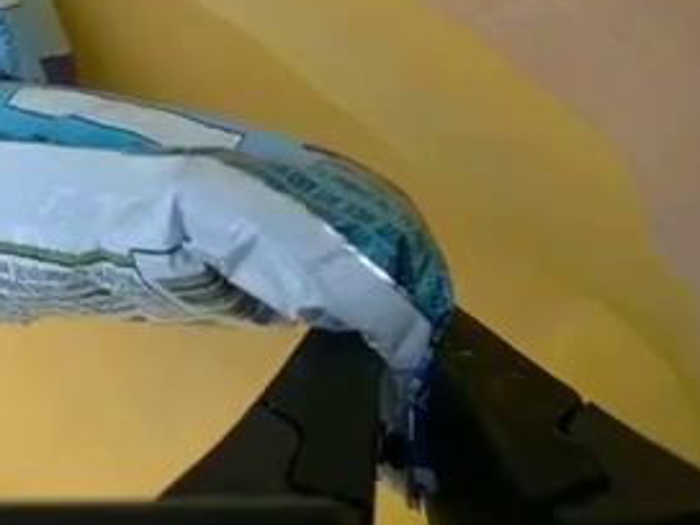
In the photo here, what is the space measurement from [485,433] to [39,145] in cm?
7.2

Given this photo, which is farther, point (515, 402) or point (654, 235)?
point (654, 235)

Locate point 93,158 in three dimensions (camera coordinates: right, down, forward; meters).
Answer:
(-0.034, -0.014, 0.107)

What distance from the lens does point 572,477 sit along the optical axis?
64 millimetres

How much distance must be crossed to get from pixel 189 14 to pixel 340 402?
0.332 feet

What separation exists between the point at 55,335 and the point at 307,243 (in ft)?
0.420

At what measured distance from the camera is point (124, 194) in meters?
0.103

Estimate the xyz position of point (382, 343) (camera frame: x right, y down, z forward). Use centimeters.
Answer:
(0.3, 0.8, 9.1)

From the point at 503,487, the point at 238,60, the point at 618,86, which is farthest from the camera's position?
the point at 238,60

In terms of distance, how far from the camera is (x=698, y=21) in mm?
125

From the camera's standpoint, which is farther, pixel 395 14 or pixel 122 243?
pixel 395 14

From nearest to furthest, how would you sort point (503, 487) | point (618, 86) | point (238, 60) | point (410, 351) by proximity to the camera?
point (503, 487) → point (410, 351) → point (618, 86) → point (238, 60)

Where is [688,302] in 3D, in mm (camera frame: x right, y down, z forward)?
(57, 6, 145)

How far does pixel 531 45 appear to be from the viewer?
134 mm

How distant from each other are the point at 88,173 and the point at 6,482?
0.522 ft

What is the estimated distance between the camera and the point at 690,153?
0.134 meters

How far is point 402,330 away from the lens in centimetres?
9.3

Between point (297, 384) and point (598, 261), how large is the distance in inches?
3.30

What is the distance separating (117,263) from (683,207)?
0.297 ft

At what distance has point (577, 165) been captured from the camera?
14.1 centimetres

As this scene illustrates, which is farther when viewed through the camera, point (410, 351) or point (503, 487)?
point (410, 351)

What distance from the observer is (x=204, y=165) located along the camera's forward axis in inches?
3.96

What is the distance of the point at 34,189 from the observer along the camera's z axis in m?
0.110
